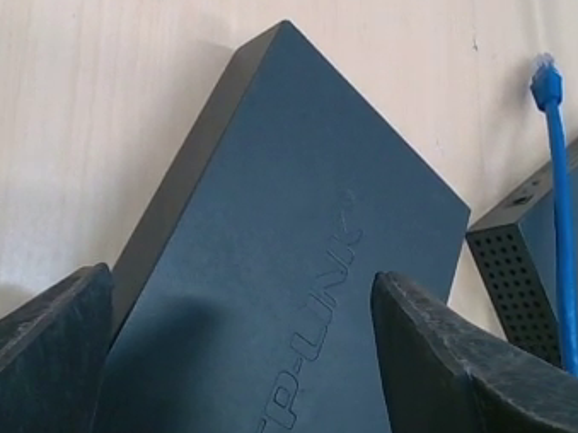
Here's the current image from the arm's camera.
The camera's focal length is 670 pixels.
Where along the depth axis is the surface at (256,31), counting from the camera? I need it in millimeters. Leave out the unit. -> 220
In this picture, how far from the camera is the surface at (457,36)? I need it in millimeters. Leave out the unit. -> 302
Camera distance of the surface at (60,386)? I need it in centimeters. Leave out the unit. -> 11.5
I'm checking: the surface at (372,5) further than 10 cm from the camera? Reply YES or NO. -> YES.
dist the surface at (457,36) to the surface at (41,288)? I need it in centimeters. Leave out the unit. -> 22.1
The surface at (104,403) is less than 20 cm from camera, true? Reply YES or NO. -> YES.
